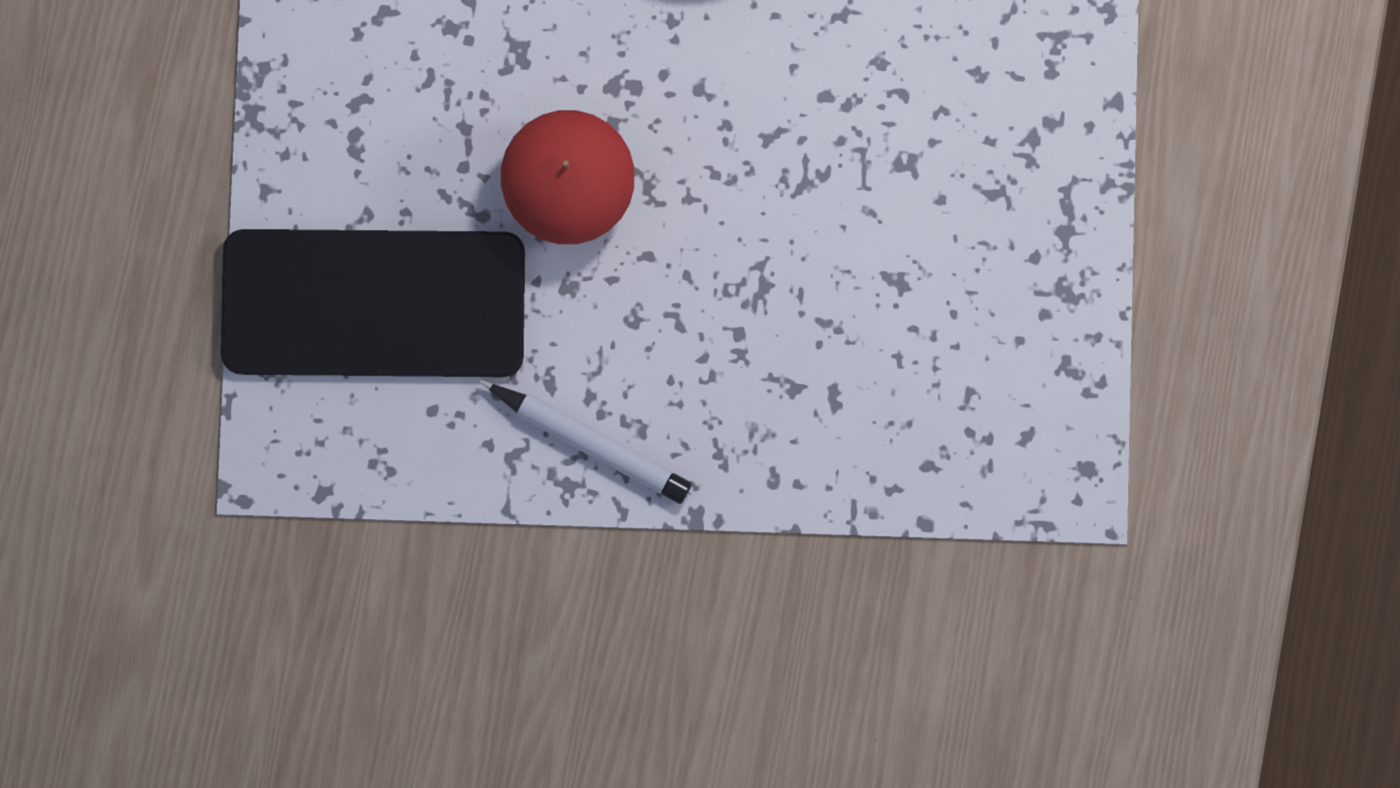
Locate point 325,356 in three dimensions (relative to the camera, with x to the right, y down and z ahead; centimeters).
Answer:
(-18.2, -1.8, 225.3)

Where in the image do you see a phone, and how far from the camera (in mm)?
(373, 303), 2256 mm

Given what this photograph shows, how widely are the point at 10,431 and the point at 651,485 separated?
1.027 ft

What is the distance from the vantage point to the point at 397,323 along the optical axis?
225.5cm

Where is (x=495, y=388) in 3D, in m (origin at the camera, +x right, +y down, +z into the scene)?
(-0.099, -0.003, 2.251)

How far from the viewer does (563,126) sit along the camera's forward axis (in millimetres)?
2221

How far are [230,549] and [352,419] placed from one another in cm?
8.6

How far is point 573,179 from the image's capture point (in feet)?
7.258

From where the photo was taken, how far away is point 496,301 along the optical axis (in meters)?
2.257

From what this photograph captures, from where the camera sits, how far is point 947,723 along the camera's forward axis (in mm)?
2243

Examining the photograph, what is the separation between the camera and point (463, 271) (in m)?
2.258

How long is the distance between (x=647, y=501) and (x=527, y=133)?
7.40 inches

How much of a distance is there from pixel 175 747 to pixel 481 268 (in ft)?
0.901

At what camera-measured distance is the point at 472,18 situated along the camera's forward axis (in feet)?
7.488

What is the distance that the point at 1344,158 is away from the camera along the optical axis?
7.477ft
